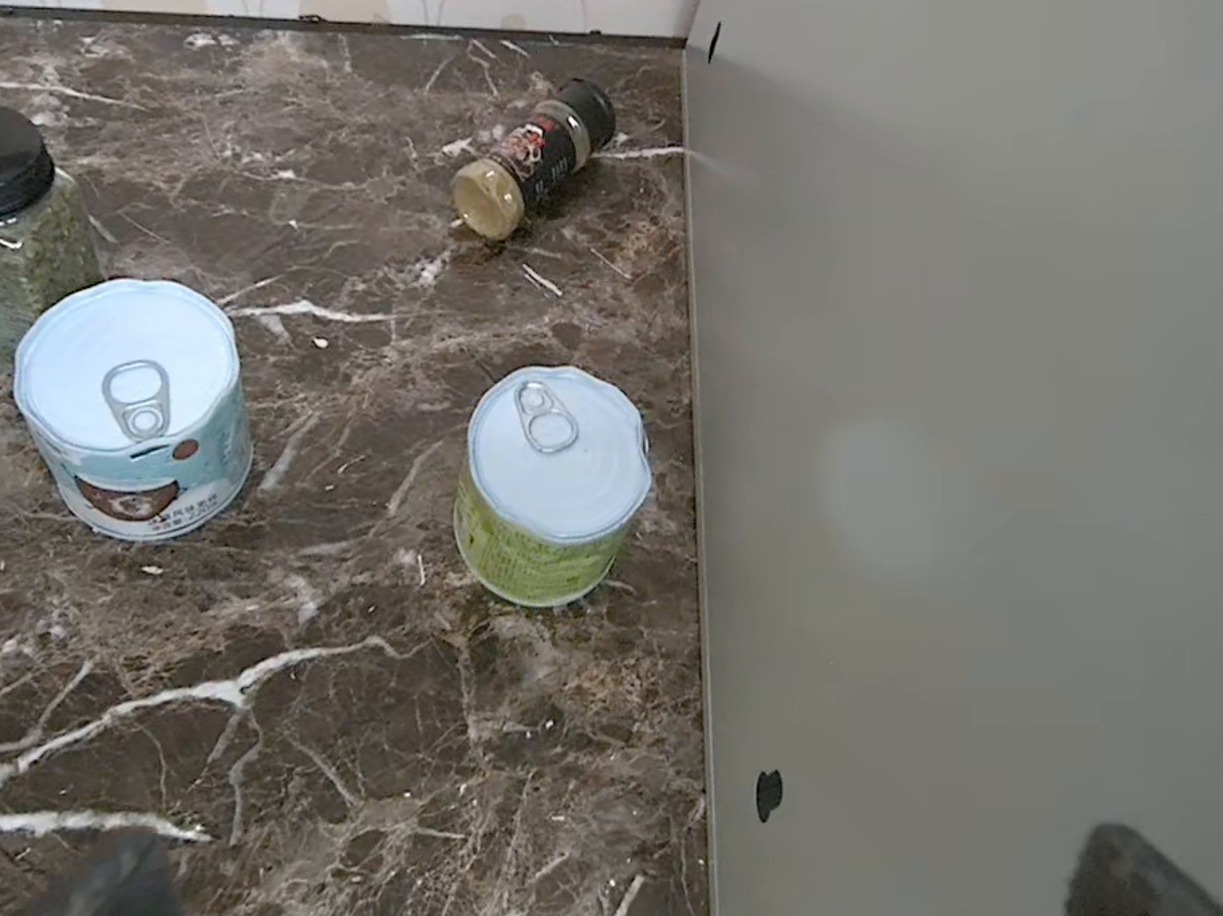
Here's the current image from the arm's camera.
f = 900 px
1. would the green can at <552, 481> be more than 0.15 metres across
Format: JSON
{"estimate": false}
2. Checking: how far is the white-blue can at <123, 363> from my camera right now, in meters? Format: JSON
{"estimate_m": 0.333}
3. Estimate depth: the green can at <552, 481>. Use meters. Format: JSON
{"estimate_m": 0.348}
